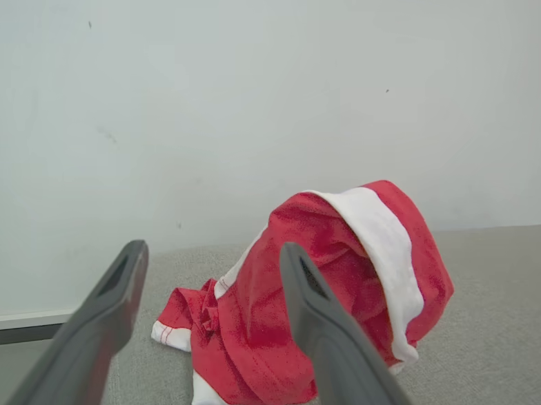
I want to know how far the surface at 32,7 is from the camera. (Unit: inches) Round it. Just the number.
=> 17
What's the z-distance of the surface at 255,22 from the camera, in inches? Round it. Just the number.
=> 22
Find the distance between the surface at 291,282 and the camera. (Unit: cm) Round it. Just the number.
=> 9
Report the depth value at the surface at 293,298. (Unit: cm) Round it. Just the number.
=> 9
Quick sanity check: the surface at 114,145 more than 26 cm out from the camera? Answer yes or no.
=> Yes.
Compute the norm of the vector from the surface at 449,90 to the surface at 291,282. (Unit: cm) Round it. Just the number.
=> 82
